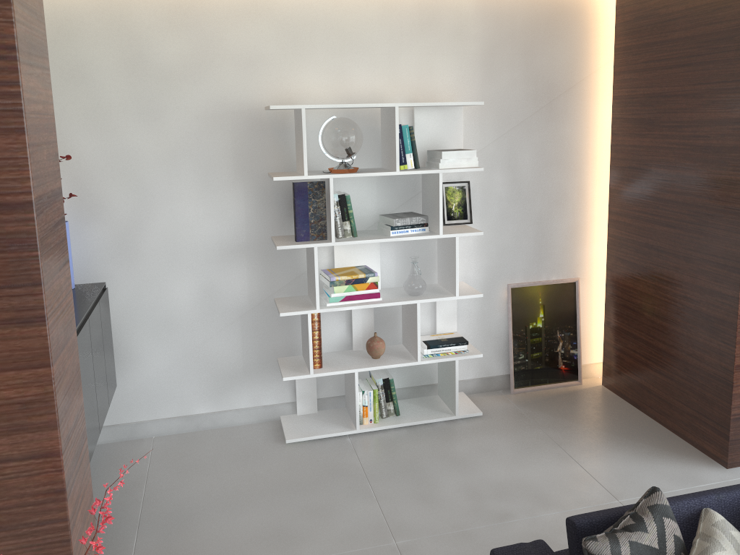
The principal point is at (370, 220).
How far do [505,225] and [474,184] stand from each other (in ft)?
1.10

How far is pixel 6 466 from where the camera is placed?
1.90 feet

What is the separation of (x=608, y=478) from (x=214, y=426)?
213cm

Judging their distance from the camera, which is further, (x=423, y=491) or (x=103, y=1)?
(x=103, y=1)

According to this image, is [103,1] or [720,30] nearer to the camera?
[720,30]

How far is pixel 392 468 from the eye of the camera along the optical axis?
10.5 feet

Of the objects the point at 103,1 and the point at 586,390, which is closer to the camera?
the point at 103,1

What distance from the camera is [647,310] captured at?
3.65 m

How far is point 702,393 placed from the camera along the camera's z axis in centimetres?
327

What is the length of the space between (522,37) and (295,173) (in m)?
1.59

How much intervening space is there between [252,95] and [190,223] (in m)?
0.78

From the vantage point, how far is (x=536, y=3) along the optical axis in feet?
12.4

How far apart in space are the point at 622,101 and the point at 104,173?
2.94 meters

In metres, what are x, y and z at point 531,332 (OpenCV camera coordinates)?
(1.02, 0.71, 4.05)

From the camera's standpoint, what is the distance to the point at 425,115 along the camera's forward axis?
12.0 ft

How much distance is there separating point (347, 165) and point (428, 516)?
1741 millimetres

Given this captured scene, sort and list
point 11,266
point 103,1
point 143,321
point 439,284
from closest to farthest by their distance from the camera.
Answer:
point 11,266
point 103,1
point 143,321
point 439,284

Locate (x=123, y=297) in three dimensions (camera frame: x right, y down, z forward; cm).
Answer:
(-133, 42, 345)

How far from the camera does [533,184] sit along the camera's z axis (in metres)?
3.94

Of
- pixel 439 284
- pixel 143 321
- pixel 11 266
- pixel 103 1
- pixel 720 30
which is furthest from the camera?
pixel 439 284

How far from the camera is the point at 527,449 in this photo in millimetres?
3362

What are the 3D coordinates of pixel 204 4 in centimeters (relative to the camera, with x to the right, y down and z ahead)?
(-86, -112, 333)

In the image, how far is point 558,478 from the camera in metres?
3.10
